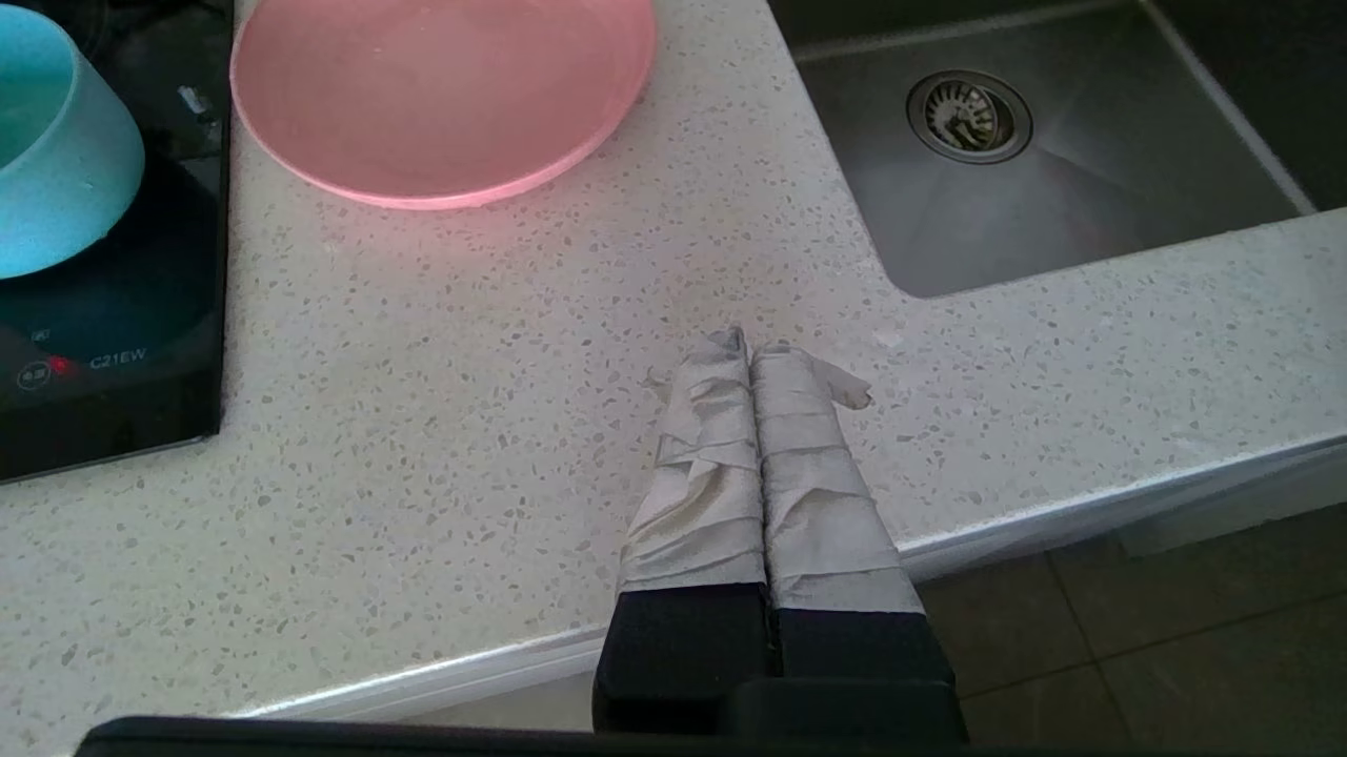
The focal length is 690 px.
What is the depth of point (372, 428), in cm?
27.5
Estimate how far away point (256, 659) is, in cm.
23.7
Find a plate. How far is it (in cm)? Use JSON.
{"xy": [442, 96], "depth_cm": 34.2}
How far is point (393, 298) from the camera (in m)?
0.30
